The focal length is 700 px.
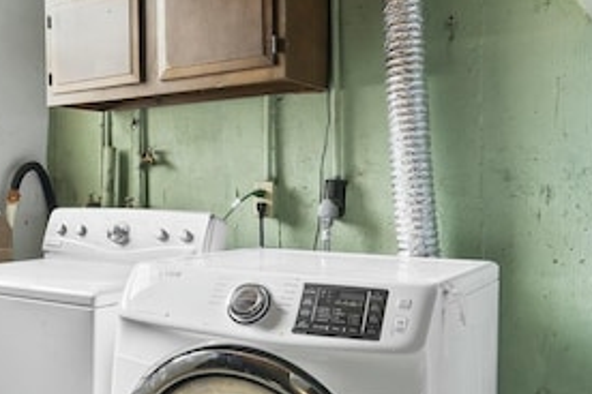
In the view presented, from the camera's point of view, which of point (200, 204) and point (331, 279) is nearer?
point (331, 279)

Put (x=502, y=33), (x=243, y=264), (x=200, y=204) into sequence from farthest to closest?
(x=200, y=204), (x=502, y=33), (x=243, y=264)

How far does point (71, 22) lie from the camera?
224cm

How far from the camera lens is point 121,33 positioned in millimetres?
2149

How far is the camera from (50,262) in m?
2.29

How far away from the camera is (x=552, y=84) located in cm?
200

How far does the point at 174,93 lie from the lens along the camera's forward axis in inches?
84.2

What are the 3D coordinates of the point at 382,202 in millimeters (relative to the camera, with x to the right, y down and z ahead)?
(241, 17, 2180)

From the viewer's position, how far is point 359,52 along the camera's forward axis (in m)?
2.22

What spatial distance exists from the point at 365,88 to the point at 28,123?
1.33m

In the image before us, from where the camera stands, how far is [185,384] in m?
1.41

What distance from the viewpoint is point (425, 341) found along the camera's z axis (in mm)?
1271

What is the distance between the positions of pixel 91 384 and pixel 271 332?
1.89ft

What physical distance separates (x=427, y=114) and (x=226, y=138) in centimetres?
70

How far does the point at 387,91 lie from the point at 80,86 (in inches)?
37.8

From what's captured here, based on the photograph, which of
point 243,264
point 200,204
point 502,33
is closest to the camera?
point 243,264

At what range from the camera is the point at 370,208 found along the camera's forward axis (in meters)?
2.20

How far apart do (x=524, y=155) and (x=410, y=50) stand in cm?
41

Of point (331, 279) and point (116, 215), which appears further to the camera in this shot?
point (116, 215)

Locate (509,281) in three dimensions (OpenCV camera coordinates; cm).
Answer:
(55, 23, 204)

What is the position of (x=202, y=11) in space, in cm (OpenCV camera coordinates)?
(-28, -54, 203)

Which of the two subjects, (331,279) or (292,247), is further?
(292,247)

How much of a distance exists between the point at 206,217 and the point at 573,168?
1.01 m
